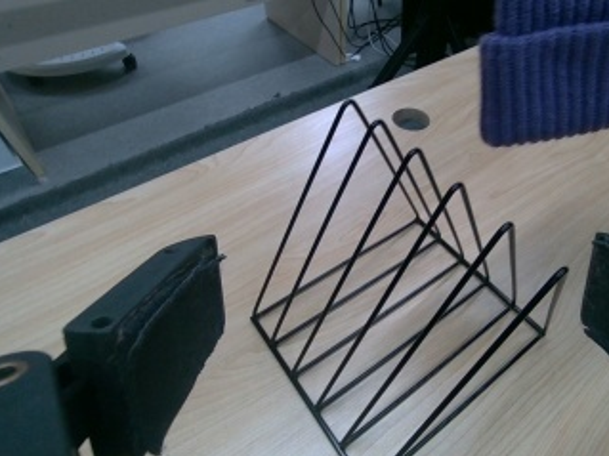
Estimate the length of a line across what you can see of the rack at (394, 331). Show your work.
Real size ≈ 23.0 cm
Opposite edges: (286, 228), (488, 388)
Size in the image = sqrt((488 - 286)^2 + (388 - 228)^2) = 258 px
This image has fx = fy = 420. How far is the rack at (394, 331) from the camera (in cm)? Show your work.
Depth = focal length * real size / size in the image = 420 * 23.0 / 258 = 37.4 cm
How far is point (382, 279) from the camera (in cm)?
37.9
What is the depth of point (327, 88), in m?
1.658
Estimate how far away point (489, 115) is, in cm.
21.7
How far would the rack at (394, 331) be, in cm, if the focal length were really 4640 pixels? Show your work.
Depth = focal length * real size / size in the image = 4640 * 23.0 / 258 = 413.6 cm
